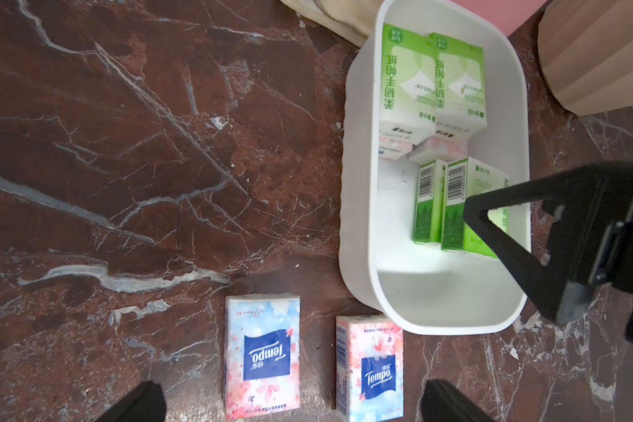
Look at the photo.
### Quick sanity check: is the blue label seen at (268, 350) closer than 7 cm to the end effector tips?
no

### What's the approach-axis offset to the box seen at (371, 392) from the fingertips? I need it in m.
Around 0.078 m to go.

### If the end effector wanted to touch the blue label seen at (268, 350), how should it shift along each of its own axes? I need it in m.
You'd move 0.016 m to the left, 0.058 m down and 0.072 m forward.

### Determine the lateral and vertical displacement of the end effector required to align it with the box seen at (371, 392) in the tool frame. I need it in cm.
To center the box seen at (371, 392) on the tool axis, the gripper moves 6.2 cm to the right and 10.7 cm down.

